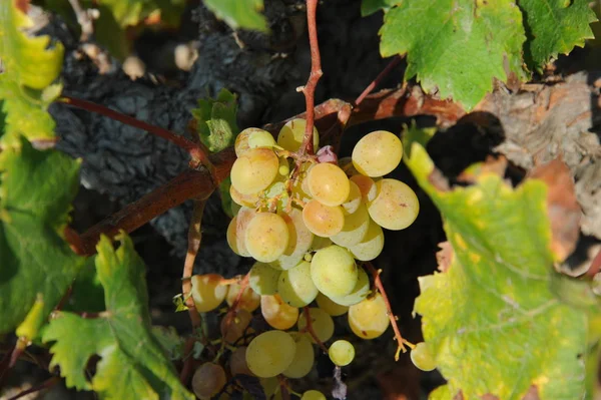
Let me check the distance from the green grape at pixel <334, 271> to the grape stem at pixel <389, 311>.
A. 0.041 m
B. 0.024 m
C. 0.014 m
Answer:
A
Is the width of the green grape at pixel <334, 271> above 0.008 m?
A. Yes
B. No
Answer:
A
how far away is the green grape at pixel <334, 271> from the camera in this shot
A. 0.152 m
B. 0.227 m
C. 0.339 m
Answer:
C
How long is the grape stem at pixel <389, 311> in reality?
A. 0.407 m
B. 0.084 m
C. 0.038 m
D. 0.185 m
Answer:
C
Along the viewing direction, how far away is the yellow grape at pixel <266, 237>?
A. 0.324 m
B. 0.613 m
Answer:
A
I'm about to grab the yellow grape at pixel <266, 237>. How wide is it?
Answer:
0.018 m.
